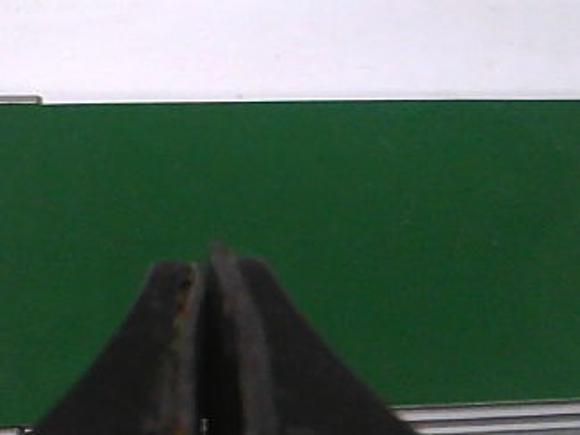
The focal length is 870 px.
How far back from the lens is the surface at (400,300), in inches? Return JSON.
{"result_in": 13.8}
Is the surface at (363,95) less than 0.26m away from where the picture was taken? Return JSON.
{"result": false}
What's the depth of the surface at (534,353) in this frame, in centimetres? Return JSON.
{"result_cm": 34.5}
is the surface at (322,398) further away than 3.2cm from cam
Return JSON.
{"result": true}
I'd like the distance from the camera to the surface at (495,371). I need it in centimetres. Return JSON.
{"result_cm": 33.9}
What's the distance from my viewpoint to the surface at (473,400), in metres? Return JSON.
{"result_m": 0.332}
